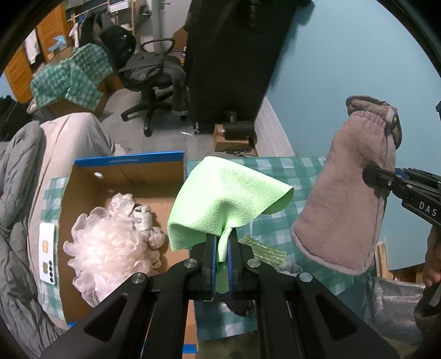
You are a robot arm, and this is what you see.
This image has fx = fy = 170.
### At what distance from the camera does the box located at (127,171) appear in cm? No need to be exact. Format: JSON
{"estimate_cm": 29}

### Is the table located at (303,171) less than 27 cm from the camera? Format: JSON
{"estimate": false}

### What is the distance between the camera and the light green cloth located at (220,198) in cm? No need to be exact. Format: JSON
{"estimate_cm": 10}

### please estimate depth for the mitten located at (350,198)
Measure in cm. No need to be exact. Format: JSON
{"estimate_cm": 14}

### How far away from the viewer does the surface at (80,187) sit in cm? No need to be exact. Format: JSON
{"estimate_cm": 25}

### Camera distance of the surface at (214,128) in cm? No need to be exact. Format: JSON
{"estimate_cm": 125}

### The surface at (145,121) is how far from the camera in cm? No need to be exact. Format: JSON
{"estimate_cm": 117}

